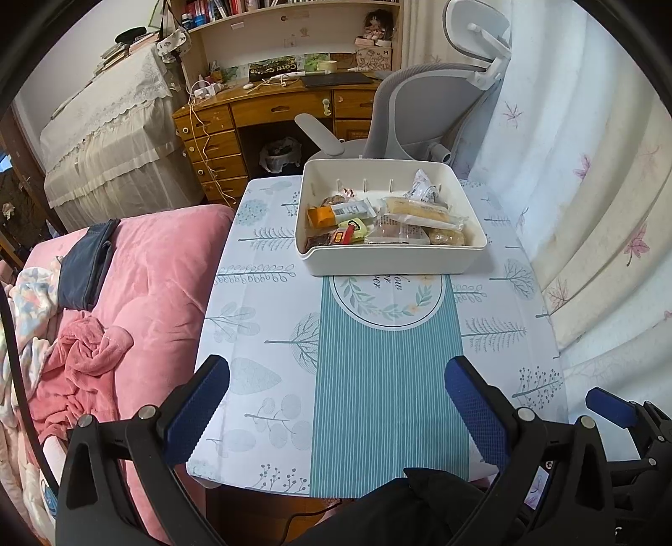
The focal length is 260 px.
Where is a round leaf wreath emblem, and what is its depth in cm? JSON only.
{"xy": [386, 301], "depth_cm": 42.4}
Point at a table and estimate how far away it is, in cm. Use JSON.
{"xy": [260, 336], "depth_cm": 40.0}
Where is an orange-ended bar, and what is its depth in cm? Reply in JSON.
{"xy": [331, 215], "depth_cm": 47.1}
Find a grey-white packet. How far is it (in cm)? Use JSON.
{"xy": [424, 187], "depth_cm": 47.4}
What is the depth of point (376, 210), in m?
0.54
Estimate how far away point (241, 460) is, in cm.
29.5
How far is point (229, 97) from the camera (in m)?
0.94
